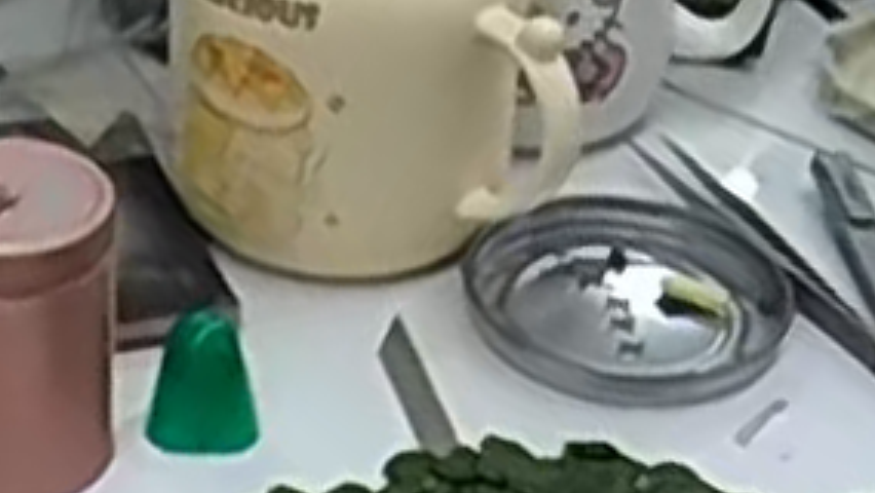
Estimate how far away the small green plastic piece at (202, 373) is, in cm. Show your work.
Edges: (203, 308), (203, 457)
True size: about 3.3 cm
Apparent size = 457 - 308 = 149 px
Focal length: about 2040 px
Distance from the camera = focal length * true size / apparent size = 2040 * 3.3 / 149 = 45.2 cm
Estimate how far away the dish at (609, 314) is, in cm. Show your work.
Edges: (465, 295), (793, 297)
True size: about 8.2 cm
Apparent size = sqrt((793 - 465)^2 + (297 - 295)^2) = 328 px
Distance from the camera = focal length * true size / apparent size = 2040 * 8.2 / 328 = 51.0 cm
